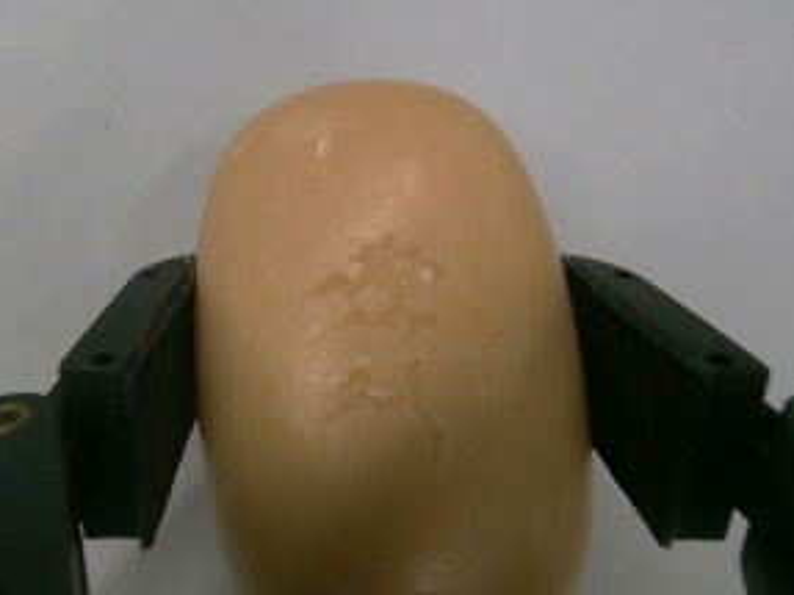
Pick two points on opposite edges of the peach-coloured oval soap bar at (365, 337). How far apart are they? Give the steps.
Actual size ≈ 5.3 cm
Edges: (197, 337), (574, 337)
Size in the image = 574 - 197 = 377 px
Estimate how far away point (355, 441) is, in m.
0.073
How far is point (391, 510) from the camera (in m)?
0.072
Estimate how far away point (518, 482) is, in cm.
7.5
